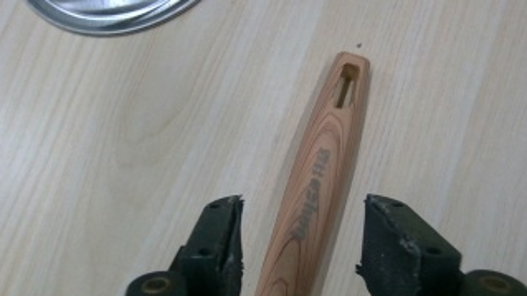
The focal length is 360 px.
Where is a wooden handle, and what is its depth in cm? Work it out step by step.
Location: (309, 207)
Opposite edges: (289, 180), (340, 195)
Size in the image = √((340 − 289)² + (195 − 180)²) = 53 px
True size ≈ 2.2 cm
Distance = focal length × true size / size in the image = 360 × 2.2 / 53 = 14.9 cm
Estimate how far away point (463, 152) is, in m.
0.16
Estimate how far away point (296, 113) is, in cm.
17.3
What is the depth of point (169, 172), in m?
0.17
